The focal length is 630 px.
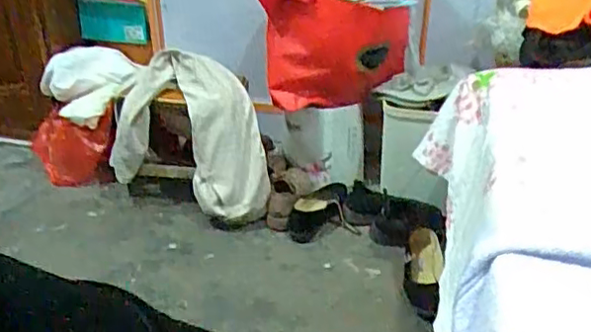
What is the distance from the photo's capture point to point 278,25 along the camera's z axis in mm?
1472

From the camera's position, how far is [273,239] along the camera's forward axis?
1.553 meters

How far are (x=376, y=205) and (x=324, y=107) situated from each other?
28.6cm

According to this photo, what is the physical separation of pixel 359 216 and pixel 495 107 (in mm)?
606

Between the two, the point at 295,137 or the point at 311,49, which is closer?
the point at 311,49

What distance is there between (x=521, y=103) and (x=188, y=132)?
82.4cm

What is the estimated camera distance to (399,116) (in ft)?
5.193

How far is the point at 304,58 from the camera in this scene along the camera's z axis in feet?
5.229

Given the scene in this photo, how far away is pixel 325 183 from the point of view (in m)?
1.690

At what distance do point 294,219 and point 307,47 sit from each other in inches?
16.70

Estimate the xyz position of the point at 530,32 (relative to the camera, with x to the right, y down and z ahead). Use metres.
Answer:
(0.468, -0.267, 1.257)

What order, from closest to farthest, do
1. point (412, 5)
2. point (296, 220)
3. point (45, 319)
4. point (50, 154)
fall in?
1. point (45, 319)
2. point (412, 5)
3. point (296, 220)
4. point (50, 154)

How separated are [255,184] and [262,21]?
1.312 feet

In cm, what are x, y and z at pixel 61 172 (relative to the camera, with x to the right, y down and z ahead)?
(-64.5, 1.8, 174.0)

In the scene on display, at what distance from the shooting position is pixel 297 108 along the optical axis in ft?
5.483

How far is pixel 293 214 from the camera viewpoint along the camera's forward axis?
61.25 inches

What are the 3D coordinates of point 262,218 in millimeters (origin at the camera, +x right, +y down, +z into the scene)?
(-81, 130, 1548)

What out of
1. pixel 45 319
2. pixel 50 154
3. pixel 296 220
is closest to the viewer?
pixel 45 319

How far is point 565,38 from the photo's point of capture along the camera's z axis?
3.955 ft

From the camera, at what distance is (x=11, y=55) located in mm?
1639

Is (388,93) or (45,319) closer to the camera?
(45,319)

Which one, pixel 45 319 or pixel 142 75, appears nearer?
pixel 45 319

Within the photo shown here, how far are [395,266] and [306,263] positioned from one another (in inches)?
8.19
